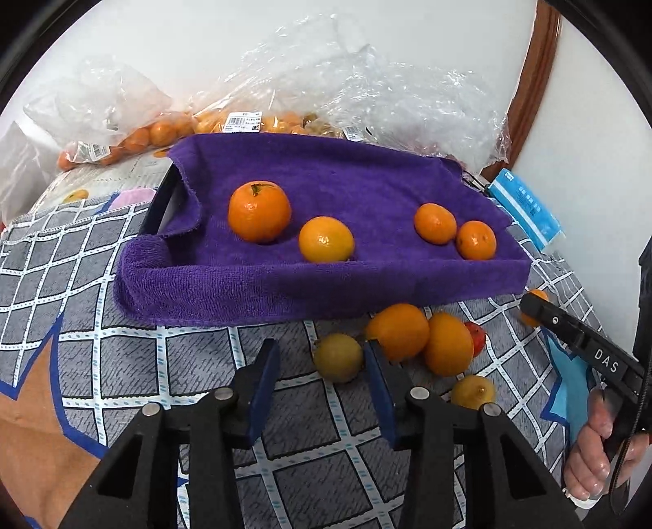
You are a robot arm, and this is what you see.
Operator: From where this photo was taken, how far away is the point at (190, 187)? In cm, please.
Robot: Roughly 16.0cm.
Operator: What's the straight distance from the point at (252, 269) over to the point at (244, 406)? In cm, please.
Robot: Somewhere around 6.0cm.
Operator: In this image, is the point at (411, 257) over 8.2cm away from the camera? Yes or no?
Robot: Yes
Operator: The point at (153, 355) is how far from the camera? In cm, please.
Robot: Looks like 10.3cm.
